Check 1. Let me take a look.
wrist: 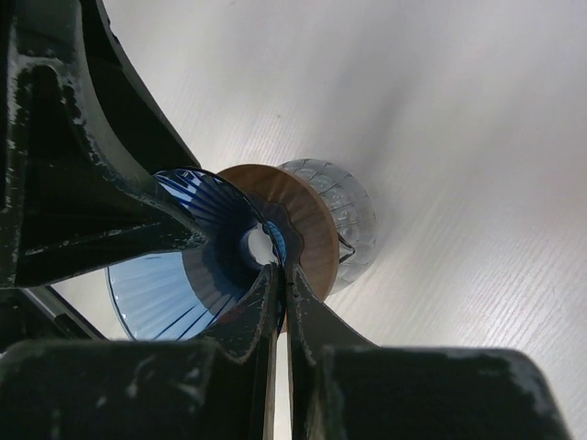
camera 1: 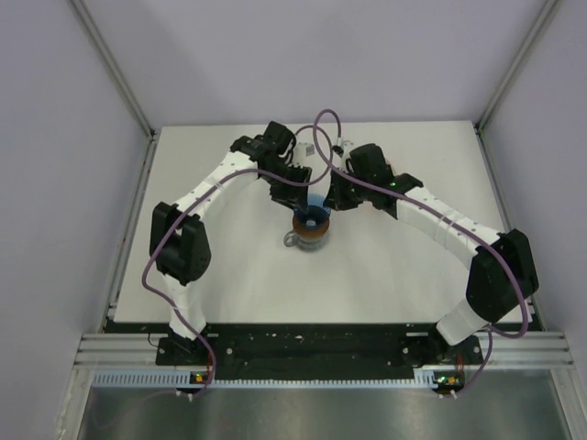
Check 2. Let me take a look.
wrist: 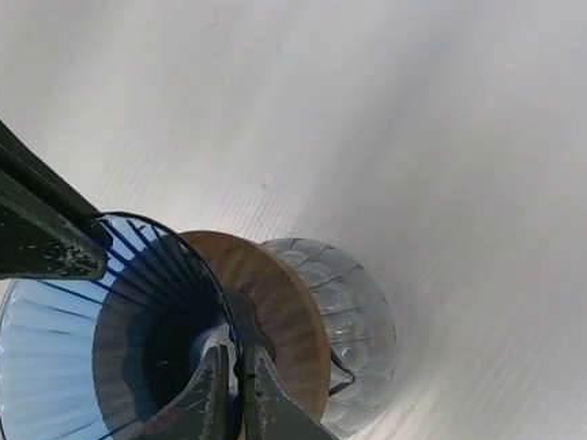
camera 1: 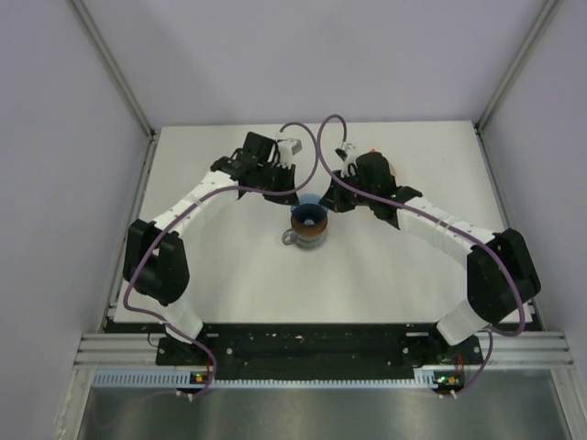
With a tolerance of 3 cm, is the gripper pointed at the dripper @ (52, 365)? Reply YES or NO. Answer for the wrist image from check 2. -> NO
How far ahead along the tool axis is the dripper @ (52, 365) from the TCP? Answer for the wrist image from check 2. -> 1.8 cm
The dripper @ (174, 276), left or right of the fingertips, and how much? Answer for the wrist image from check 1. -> left 6.4 cm
